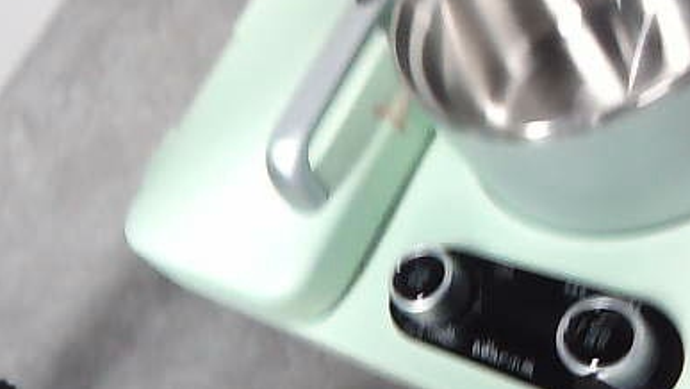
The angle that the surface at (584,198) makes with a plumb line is 1 degree.
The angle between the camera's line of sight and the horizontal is 44 degrees.
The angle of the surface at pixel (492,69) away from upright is 21 degrees.
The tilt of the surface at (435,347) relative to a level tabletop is 9 degrees.
